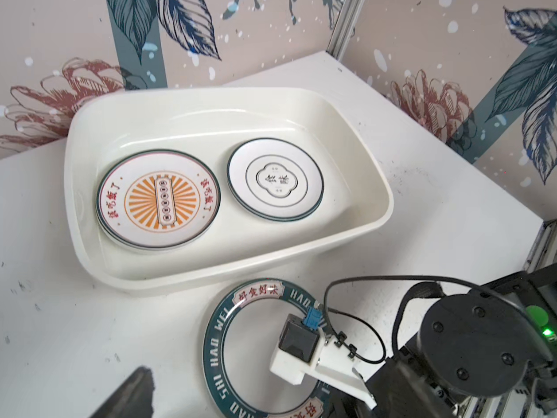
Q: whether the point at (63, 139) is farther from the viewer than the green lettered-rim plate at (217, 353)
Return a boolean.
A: true
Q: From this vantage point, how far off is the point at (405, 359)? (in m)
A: I'd say 0.27 metres.
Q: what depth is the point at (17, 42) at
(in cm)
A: The depth is 40 centimetres.
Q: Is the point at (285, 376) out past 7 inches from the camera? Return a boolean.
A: true
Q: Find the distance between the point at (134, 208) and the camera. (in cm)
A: Roughly 45 centimetres.
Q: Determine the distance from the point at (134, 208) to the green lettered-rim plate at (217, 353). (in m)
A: Best guess: 0.23 metres.
